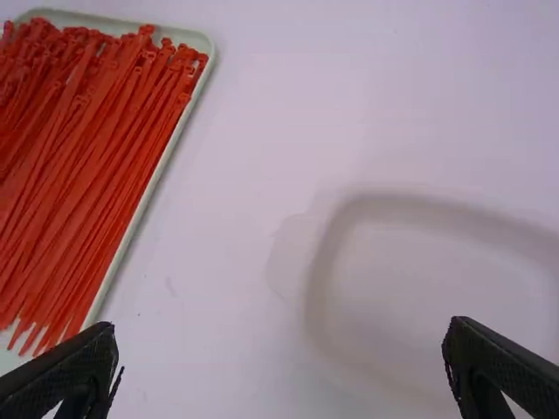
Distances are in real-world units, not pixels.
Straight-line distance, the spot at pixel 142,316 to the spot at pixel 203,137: 17cm.
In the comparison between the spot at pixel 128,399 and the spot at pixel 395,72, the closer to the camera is the spot at pixel 128,399.
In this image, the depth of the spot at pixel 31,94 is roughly 36cm.
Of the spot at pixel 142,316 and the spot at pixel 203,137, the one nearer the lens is the spot at pixel 142,316.
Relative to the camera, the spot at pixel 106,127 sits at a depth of 33cm.
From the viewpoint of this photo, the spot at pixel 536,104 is 29cm away.
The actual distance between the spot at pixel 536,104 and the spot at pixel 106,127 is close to 39cm.
